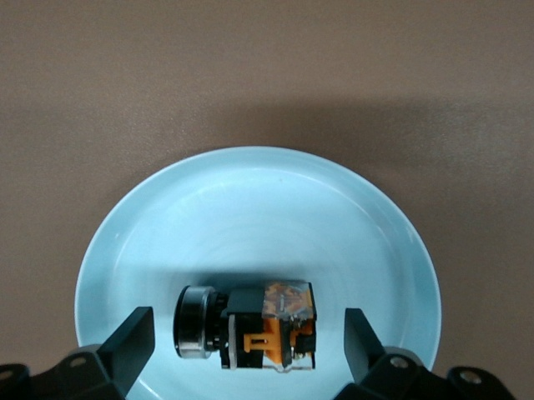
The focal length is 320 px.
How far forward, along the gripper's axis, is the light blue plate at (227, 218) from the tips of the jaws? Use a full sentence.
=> The forward distance from the fingertips along the approach axis to the light blue plate at (227, 218) is 6 mm.
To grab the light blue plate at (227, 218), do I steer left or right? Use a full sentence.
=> The lateral correction needed for the light blue plate at (227, 218) is to the left.
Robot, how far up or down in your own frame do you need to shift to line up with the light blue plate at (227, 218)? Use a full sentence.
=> In the end effector frame, the vertical misalignment between the approach axis and the light blue plate at (227, 218) is 54 mm up.
